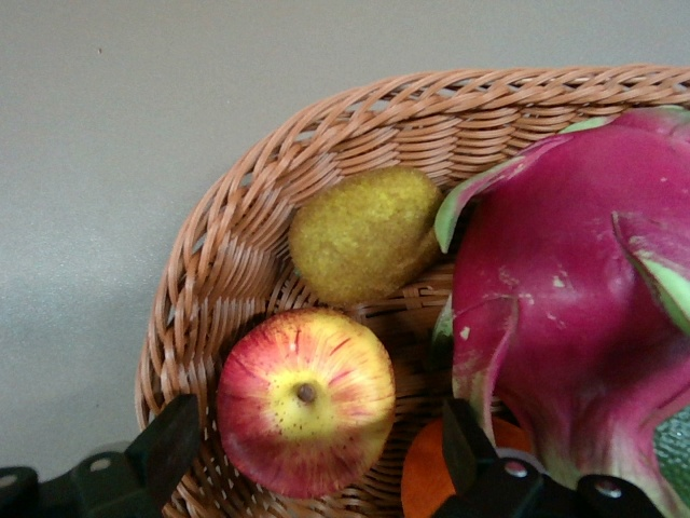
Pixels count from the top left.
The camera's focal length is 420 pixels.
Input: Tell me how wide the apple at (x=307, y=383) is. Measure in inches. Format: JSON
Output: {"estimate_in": 2.6}
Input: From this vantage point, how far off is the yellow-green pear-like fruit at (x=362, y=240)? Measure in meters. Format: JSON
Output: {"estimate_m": 0.155}
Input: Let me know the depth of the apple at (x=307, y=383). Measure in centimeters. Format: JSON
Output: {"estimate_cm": 15.1}
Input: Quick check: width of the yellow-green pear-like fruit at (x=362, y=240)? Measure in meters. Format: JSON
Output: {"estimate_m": 0.063}
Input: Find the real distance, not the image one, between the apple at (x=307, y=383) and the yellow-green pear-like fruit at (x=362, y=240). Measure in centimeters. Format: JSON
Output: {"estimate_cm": 5.6}
